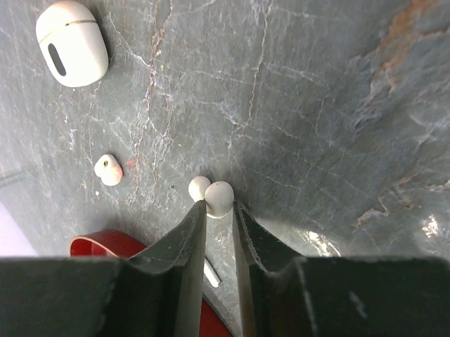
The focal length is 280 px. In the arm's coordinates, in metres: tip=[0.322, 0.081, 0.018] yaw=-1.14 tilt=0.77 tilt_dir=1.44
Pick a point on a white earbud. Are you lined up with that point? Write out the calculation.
White earbud: at (221, 196)
Where the gripper would land if lowered vertically: (220, 207)
Gap right in the image ≈ -0.001 m
Gap up in the image ≈ 0.005 m
Image right, in the arm's axes = (cos(yaw), sin(yaw)) = (cos(-1.14), sin(-1.14)) = (0.418, -0.909)
Image up, in the arm's axes = (-sin(yaw), cos(yaw)) = (0.909, 0.418)
Move = gap right * image right + gap up * image up = -0.001 * (0.418, -0.909) + 0.005 * (0.909, 0.418) = (0.004, 0.003) m
New position = tip + move = (0.322, 0.081) + (0.004, 0.003) = (0.326, 0.084) m
Distance to move = sqrt(0.004^2 + 0.003^2) = 0.005 m
Lined up (within 0.02 m)? 0.005 < 0.02, so yes
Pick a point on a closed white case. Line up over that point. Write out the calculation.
Closed white case: at (72, 42)
Where the gripper would land if lowered vertically: (220, 207)
Gap right in the image ≈ -0.091 m
Gap up in the image ≈ 0.080 m
Image right, in the arm's axes = (cos(yaw), sin(yaw)) = (cos(-1.14), sin(-1.14)) = (0.418, -0.909)
Image up, in the arm's axes = (-sin(yaw), cos(yaw)) = (0.909, 0.418)
Move = gap right * image right + gap up * image up = -0.091 * (0.418, -0.909) + 0.080 * (0.909, 0.418) = (0.035, 0.116) m
New position = tip + move = (0.322, 0.081) + (0.035, 0.116) = (0.357, 0.197) m
Distance to move = sqrt(0.035^2 + 0.116^2) = 0.121 m
Lined up before moving (within 0.02 m)? 0.121 >= 0.02, so no
